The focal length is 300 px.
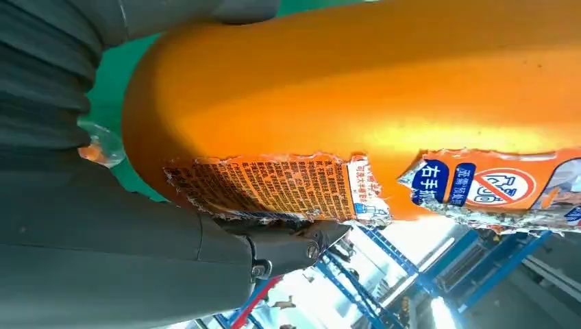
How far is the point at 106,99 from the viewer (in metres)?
0.309

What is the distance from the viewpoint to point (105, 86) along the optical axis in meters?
0.297

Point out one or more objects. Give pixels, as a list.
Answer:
- held bottle [357,103]
